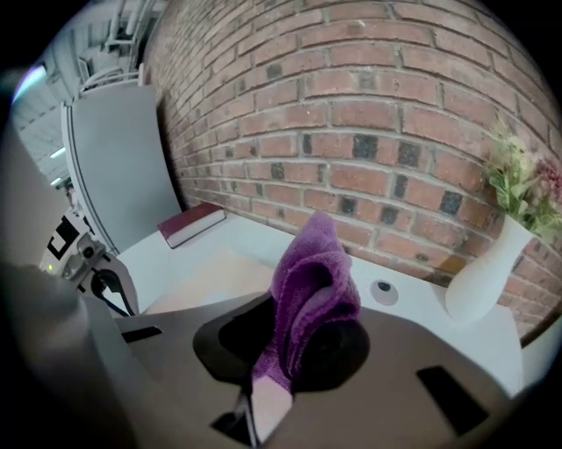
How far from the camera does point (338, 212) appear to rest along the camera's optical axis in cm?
28.5

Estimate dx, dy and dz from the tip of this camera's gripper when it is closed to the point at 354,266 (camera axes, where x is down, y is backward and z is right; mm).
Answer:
(36, -163, 167)

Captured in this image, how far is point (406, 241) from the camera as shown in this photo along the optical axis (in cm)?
22.0

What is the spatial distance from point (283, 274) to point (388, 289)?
0.827 ft

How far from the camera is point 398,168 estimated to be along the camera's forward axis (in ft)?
0.584

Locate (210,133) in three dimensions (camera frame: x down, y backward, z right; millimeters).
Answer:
(-340, -390, -265)

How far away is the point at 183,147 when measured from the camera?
550 mm

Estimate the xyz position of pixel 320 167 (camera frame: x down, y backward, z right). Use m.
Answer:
(-0.124, -0.260, 0.080)

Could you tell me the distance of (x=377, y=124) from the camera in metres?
0.163

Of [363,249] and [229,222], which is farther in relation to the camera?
[229,222]

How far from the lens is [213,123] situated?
14.07 inches

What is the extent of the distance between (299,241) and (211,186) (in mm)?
589

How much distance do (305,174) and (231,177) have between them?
0.932 feet

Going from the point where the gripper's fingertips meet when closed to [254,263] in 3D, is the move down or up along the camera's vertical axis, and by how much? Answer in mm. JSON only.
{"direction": "down", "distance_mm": 33}

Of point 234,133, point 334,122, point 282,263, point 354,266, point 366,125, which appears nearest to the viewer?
point 282,263

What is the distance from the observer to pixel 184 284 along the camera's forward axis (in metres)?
0.247

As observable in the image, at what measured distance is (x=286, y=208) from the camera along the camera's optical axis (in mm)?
365

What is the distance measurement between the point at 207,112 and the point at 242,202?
36.0 centimetres

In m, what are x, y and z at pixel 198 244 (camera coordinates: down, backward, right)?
(0.055, -0.366, -0.261)

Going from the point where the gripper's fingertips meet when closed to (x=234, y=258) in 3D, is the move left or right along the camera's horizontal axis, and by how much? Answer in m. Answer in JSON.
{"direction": "left", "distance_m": 0.115}

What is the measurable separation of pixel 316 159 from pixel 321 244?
22.1 centimetres

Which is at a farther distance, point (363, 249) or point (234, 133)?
point (234, 133)

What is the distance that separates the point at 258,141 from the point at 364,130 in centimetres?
24.9

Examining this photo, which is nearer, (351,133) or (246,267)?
(351,133)

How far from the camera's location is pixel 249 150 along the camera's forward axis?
337mm

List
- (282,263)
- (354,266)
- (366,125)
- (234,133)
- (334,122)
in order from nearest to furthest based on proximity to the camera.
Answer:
(282,263) → (366,125) → (334,122) → (354,266) → (234,133)

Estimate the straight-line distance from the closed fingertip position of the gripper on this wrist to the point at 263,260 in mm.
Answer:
205
